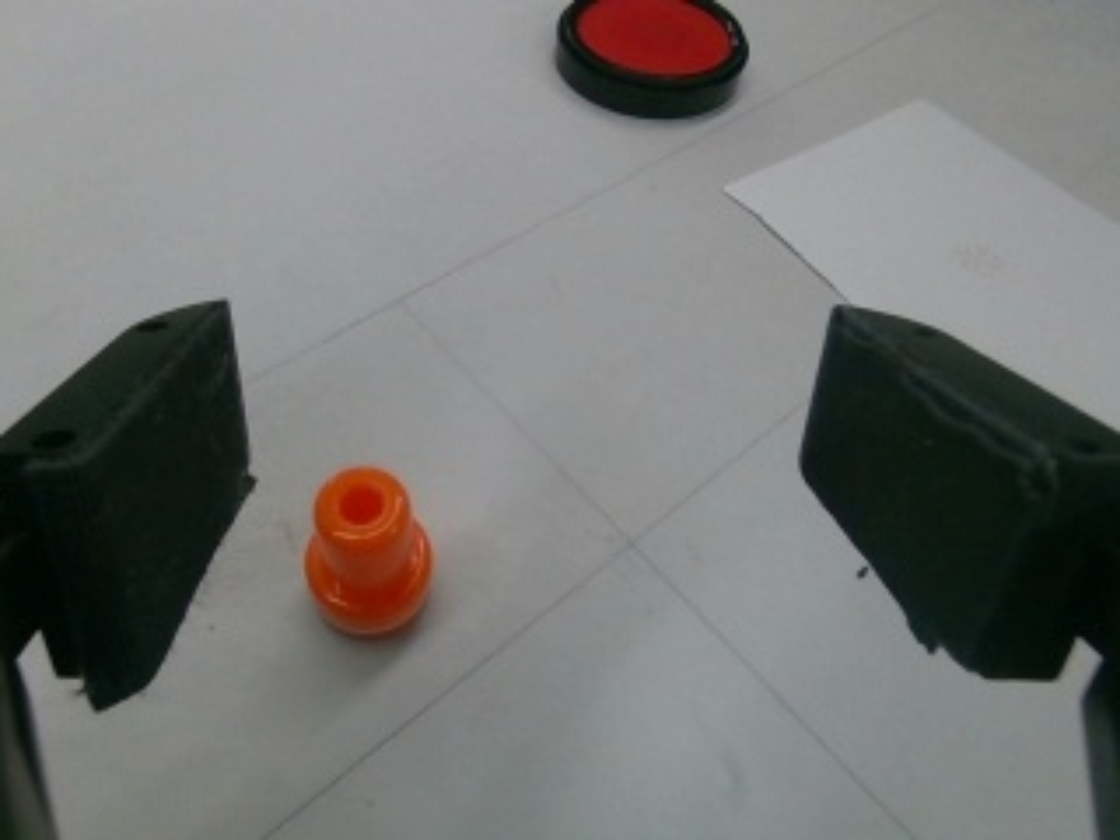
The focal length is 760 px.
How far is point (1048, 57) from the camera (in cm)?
29.8
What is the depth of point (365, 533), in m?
0.134
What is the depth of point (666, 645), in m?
0.161
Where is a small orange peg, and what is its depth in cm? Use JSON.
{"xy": [369, 554], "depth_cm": 13.7}
